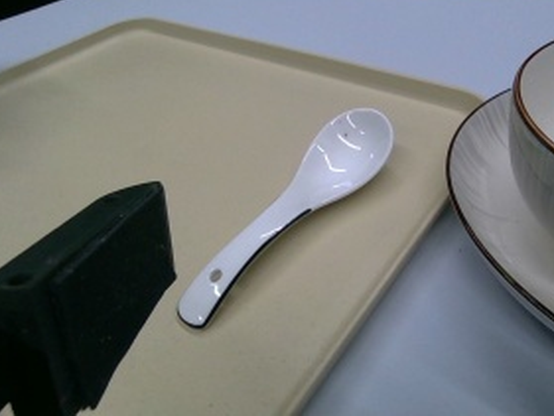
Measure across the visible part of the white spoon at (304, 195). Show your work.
Actual span ≈ 13.7 cm
Endpoints: (182, 318), (383, 117)
Span in pixels = √((383 - 182)² + (318 - 117)²) = 284 px
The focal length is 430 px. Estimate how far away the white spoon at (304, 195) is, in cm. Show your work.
Depth = focal length × actual span / span in pixels = 430 × 13.7 / 284 = 20.7 cm
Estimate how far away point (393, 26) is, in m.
0.375
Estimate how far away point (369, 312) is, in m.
0.161
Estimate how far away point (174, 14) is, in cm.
45.0
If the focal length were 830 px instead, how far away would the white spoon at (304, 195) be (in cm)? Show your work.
Depth = focal length × actual span / span in pixels = 830 × 13.7 / 284 = 40.0 cm
